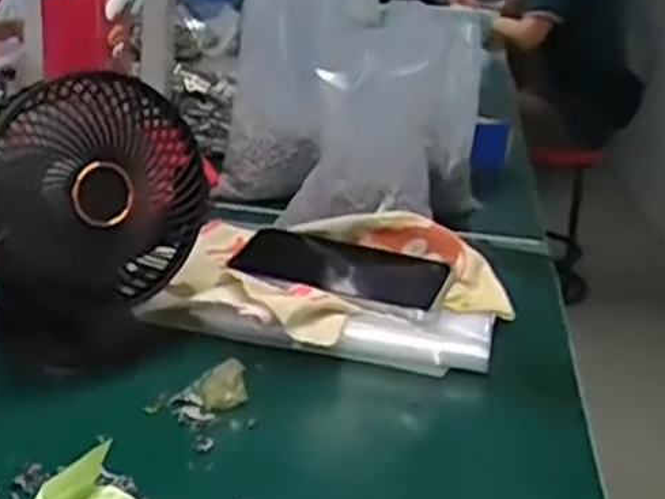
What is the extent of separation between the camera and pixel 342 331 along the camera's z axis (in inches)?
24.34

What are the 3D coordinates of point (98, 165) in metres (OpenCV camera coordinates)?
(-0.141, -0.051, 0.543)

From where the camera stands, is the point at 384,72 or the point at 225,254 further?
the point at 384,72

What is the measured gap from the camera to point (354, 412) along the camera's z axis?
60.0 cm

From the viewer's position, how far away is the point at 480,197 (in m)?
0.972

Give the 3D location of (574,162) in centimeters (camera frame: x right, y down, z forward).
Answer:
(69.3, -24.9, 265.3)

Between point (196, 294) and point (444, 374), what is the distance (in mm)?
181

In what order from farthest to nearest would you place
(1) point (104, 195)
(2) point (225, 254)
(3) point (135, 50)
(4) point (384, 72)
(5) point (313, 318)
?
(3) point (135, 50) > (4) point (384, 72) > (2) point (225, 254) > (5) point (313, 318) > (1) point (104, 195)

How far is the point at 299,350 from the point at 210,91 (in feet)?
1.605

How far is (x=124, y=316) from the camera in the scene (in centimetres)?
60.6

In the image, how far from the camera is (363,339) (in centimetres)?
62.3

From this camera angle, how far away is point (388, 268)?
741mm

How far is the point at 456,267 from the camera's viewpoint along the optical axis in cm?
70.9

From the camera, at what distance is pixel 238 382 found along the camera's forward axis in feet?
1.865

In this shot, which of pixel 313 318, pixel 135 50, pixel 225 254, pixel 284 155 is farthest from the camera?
pixel 135 50

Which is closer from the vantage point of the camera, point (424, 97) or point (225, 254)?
point (225, 254)

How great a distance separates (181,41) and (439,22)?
39.6 cm

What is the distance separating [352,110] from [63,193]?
391 mm

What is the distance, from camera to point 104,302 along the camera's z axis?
59.3 centimetres

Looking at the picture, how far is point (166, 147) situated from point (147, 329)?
0.130m

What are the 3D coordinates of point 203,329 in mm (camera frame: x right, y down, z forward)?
(-91, 56, 633)

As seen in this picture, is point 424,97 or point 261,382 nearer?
point 261,382

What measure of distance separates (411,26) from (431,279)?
0.694ft
